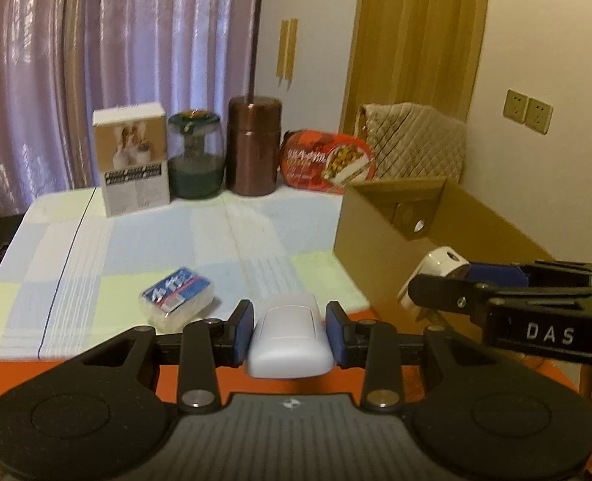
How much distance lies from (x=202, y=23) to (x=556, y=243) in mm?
1532

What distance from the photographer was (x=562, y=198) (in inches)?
25.44

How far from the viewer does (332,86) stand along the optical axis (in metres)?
0.76

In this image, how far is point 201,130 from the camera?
534 millimetres

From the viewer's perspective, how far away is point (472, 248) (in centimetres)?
47.5

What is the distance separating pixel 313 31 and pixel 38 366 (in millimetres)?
992

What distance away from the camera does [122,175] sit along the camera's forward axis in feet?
1.62

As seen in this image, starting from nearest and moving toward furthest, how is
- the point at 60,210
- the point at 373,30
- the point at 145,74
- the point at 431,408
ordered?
1. the point at 431,408
2. the point at 60,210
3. the point at 373,30
4. the point at 145,74

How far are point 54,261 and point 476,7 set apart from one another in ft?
4.10

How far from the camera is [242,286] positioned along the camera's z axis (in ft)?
1.41

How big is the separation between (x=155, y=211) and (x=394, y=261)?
43.3 centimetres

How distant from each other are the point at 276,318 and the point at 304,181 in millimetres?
566

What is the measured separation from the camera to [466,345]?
0.268ft

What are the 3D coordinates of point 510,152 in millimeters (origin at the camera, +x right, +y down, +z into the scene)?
(665, -266, 786)

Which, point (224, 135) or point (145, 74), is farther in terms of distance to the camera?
point (145, 74)

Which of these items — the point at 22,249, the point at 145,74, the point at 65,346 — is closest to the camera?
the point at 65,346

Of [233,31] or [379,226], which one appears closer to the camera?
[379,226]

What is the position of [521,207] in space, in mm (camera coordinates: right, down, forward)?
(689, -94, 787)

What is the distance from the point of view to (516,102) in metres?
0.72

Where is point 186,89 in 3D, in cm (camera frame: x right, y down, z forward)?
(-48.3, -66.2, 122.6)

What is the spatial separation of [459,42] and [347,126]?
481 millimetres

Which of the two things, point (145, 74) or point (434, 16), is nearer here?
point (434, 16)

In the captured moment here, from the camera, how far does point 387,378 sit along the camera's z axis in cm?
6.9
